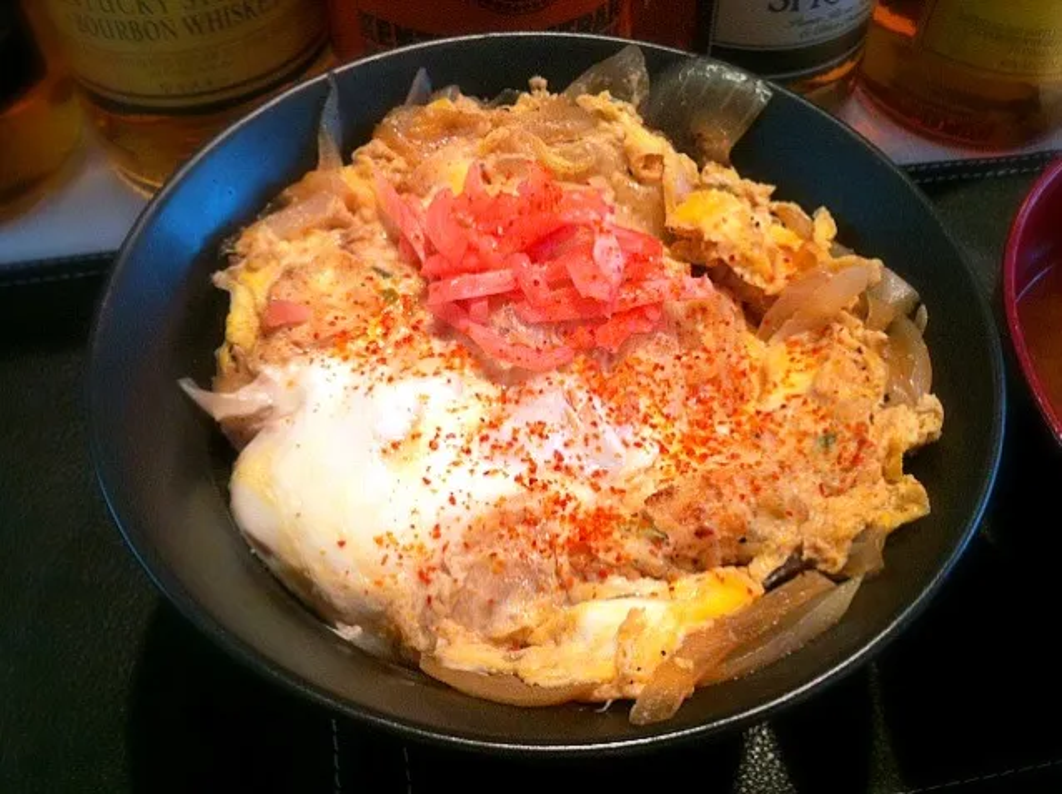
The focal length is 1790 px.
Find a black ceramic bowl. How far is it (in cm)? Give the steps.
Pixel: (190, 448)
Edge pixels: (90, 401), (1002, 401)
Apparent size = 1002 − 90 = 912 px
Actual size ≈ 18.9 cm
Depth = focal length × actual size / apparent size = 1790 × 18.9 / 912 = 37.1 cm
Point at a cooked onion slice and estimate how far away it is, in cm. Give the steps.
Pixel: (719, 646)
Edge pixels: (631, 713), (819, 573)
Apparent size = √((819 − 631)² + (713 − 573)²) = 234 px
Actual size ≈ 4.4 cm
Depth = focal length × actual size / apparent size = 1790 × 4.4 / 234 = 33.7 cm
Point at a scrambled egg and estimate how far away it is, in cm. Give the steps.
Pixel: (561, 450)
Edge pixels: (217, 385), (931, 440)
Apparent size = √((931 − 217)² + (440 − 385)²) = 716 px
Actual size ≈ 14.7 cm
Depth = focal length × actual size / apparent size = 1790 × 14.7 / 716 = 36.8 cm
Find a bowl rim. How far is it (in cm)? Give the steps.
Pixel: (493, 744)
Edge pixels: (94, 431), (979, 525)
Apparent size = √((979 − 94)² + (525 − 431)²) = 890 px
Actual size ≈ 16.2 cm
Depth = focal length × actual size / apparent size = 1790 × 16.2 / 890 = 32.6 cm
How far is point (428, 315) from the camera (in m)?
0.384
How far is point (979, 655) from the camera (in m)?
0.410
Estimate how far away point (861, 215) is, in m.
0.402
